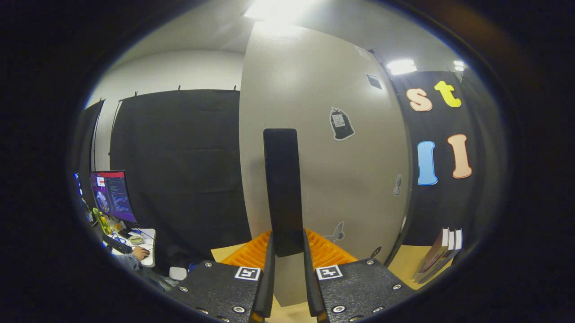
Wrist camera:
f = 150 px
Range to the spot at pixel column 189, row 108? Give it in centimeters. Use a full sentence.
From the lens, the spot at pixel column 189, row 108 is about 51.5 cm away.
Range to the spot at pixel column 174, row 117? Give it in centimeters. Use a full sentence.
From the lens, the spot at pixel column 174, row 117 is about 47.2 cm away.
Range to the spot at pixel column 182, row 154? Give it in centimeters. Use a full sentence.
From the lens, the spot at pixel column 182, row 154 is about 51.0 cm away.
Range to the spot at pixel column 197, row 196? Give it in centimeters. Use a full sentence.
From the lens, the spot at pixel column 197, row 196 is about 54.3 cm away.
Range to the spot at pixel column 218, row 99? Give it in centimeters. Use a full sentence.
From the lens, the spot at pixel column 218, row 99 is about 59.3 cm away.
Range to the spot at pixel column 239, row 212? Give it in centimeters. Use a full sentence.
From the lens, the spot at pixel column 239, row 212 is about 63.9 cm away.
